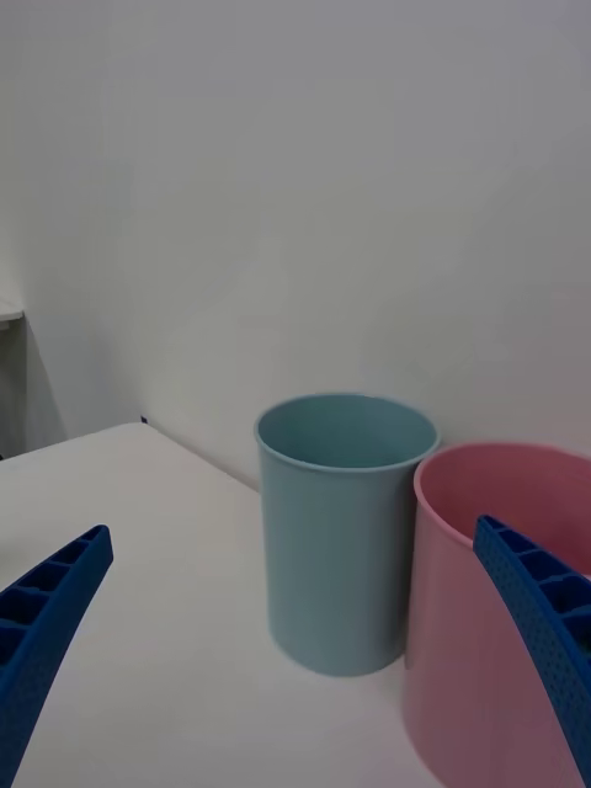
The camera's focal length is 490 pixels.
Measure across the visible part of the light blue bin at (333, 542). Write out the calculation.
Real size ≈ 26.6 cm
Edge pixels: (347, 394), (347, 676)
Size in the image = 676 − 394 = 282 px
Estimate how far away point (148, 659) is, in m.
0.459
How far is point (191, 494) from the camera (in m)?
0.727
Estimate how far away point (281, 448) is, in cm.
48.1
